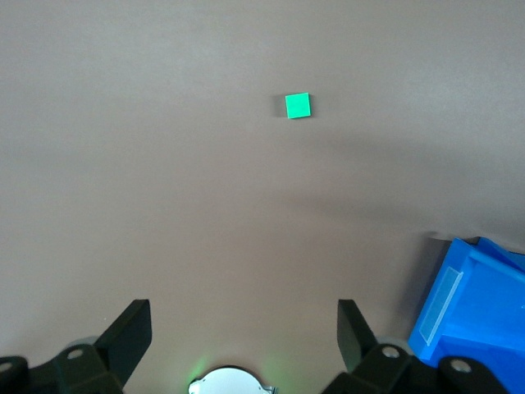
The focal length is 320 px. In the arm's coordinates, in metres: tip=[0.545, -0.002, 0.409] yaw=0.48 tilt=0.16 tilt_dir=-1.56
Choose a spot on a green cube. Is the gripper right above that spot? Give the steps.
Green cube: at (298, 106)
Going straight down, the gripper lands at: (275, 182)
Gap right in the image ≈ 0.037 m
Gap up in the image ≈ 0.128 m
Image right, in the arm's axes = (cos(yaw), sin(yaw)) = (cos(0.48), sin(0.48)) = (0.887, 0.462)
Image up, in the arm's axes = (-sin(yaw), cos(yaw)) = (-0.462, 0.887)
Move = gap right × image right + gap up × image up = 0.037 × (0.887, 0.462) + 0.128 × (-0.462, 0.887) = (-0.026, 0.131) m
Goal = tip + move = (0.545, -0.002) + (-0.026, 0.131) = (0.519, 0.129) m
Distance to move = √((-0.026)² + 0.131²) = 0.134 m
Lined up (within 0.02 m)? 0.134 ≥ 0.02, so no
